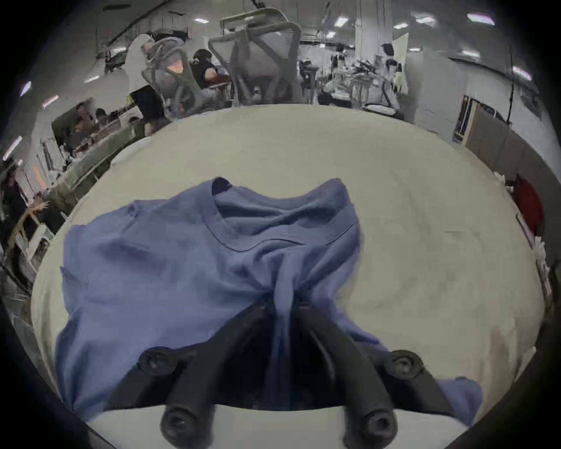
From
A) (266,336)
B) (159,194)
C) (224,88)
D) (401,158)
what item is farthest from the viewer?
(224,88)

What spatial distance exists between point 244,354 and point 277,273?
6.1cm

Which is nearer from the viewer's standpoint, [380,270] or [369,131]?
[380,270]

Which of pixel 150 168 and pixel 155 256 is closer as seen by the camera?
pixel 155 256

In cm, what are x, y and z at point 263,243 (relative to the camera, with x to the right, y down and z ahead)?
(-1.4, 1.5, 12.9)

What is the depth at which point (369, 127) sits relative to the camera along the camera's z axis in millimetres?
408

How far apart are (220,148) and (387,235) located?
0.321m

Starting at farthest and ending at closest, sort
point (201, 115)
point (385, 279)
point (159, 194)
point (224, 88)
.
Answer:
point (224, 88) → point (201, 115) → point (159, 194) → point (385, 279)

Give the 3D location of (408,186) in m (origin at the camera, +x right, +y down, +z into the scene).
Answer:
(0.196, -0.060, 0.204)

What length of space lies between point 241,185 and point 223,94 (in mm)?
1386

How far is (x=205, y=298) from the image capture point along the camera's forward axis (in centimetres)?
11.0

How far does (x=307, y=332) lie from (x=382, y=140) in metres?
0.447

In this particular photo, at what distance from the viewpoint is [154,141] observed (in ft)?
1.556

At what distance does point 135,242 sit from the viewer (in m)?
0.138

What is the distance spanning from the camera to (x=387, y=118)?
22.59 inches

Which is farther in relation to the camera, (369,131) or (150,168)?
(369,131)

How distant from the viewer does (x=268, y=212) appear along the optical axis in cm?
15.2

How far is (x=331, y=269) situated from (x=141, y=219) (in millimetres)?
219

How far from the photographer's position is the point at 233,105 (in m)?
0.959

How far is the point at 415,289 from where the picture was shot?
0.349 ft

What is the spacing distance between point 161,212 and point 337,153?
0.280 meters

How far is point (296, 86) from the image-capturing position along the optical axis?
756 mm

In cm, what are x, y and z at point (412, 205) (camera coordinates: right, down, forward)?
(17.3, -2.6, 17.5)
